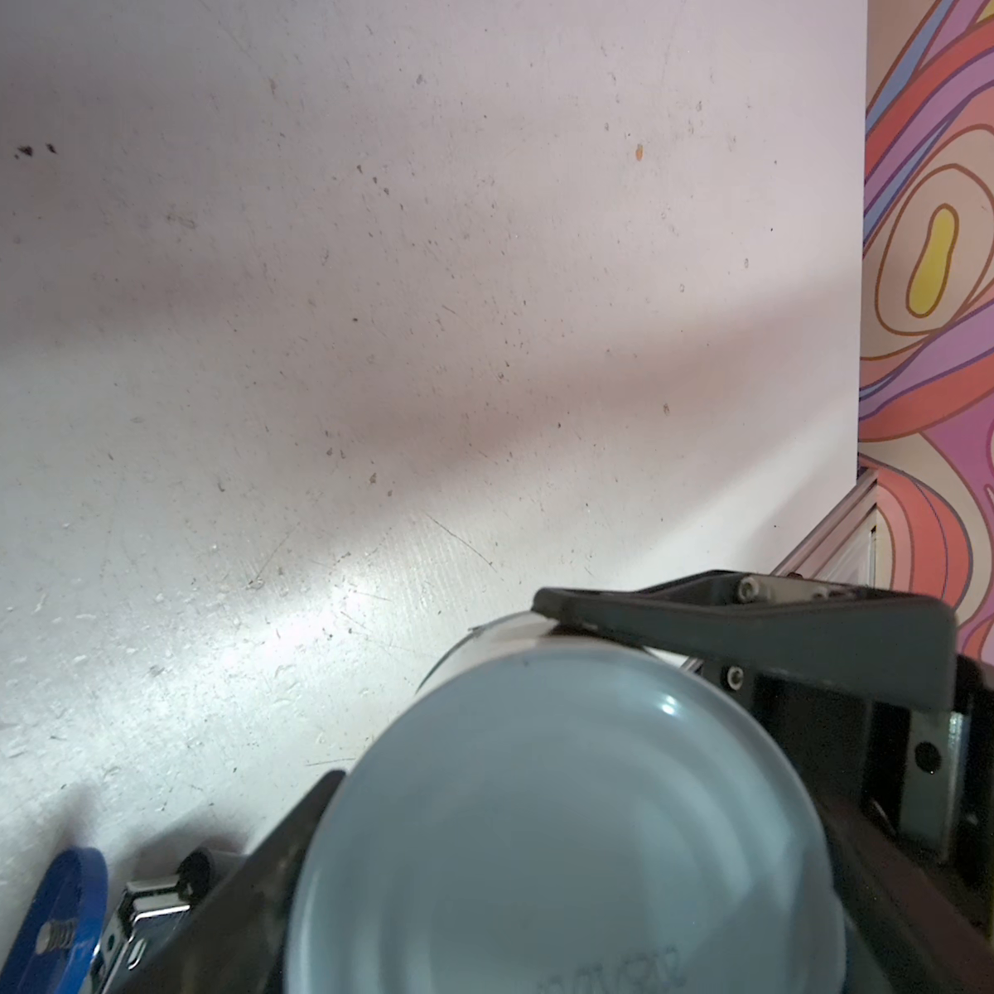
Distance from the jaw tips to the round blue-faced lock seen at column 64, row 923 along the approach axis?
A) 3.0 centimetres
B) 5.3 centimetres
A) 3.0 centimetres
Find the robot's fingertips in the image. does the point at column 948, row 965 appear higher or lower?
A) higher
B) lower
B) lower
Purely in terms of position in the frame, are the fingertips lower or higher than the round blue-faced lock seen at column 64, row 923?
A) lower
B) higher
B) higher
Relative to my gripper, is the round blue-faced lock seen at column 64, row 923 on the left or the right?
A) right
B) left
B) left
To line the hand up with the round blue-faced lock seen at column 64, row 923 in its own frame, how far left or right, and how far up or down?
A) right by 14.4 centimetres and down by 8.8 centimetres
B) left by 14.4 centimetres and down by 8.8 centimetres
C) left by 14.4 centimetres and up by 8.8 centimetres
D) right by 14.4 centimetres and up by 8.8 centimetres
B) left by 14.4 centimetres and down by 8.8 centimetres
